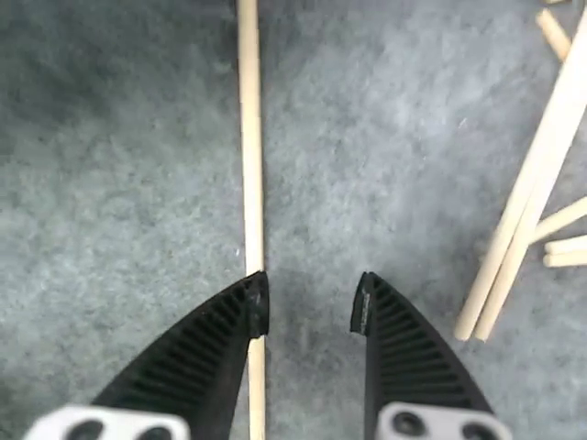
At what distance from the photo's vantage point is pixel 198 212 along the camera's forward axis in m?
0.14

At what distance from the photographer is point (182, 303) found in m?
0.15

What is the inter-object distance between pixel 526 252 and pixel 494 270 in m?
0.02

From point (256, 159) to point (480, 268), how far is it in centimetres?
9.2

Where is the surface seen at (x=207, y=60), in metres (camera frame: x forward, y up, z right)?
(0.132, 0.049, -0.026)

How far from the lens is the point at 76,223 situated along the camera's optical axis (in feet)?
0.45

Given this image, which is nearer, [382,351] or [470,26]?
[382,351]

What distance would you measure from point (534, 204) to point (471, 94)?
0.147ft

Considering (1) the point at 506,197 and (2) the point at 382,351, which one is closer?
(2) the point at 382,351

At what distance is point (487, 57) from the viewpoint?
14.3cm

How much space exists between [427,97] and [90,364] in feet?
0.49

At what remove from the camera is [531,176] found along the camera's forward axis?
0.15 meters

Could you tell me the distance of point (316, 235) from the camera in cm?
14.7

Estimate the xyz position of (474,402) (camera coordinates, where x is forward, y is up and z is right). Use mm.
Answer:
(81, -36, 36)

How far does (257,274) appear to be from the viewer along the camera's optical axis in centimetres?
12.6

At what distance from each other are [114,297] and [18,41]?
0.280ft

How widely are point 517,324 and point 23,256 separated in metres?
0.18

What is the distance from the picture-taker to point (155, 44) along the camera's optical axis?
0.13m

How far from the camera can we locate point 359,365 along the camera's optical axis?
157 mm

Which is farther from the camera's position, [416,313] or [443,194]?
[443,194]

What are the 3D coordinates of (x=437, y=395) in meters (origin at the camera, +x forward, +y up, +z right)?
(0.083, -0.036, 0.029)
